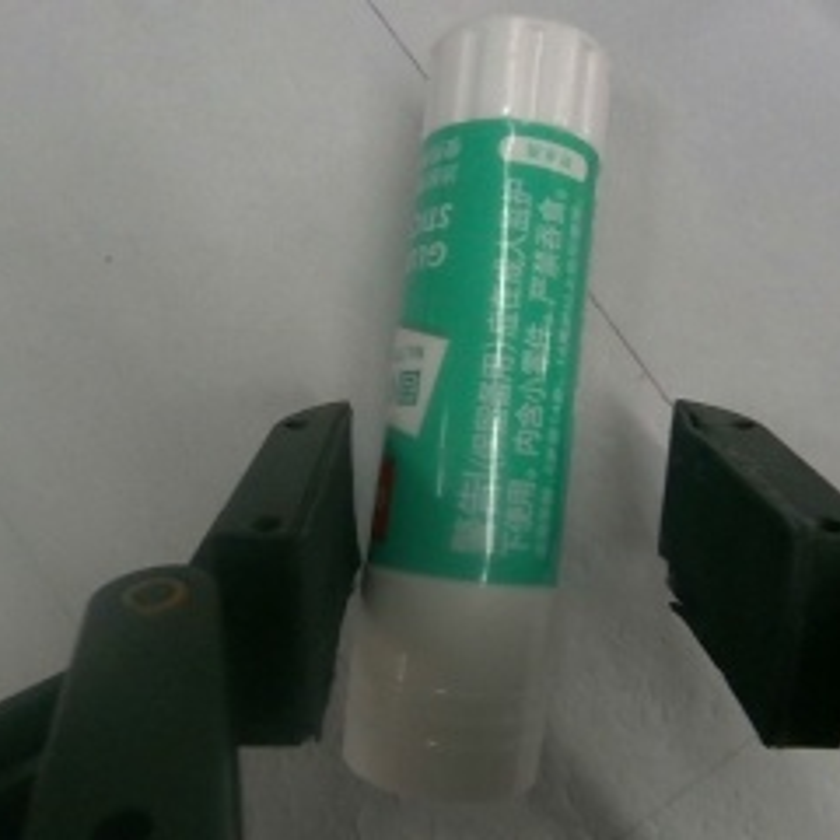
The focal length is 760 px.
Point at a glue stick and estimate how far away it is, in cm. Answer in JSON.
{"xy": [446, 691], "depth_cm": 9.0}
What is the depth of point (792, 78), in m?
0.120
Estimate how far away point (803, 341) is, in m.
0.117
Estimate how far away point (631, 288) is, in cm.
11.8
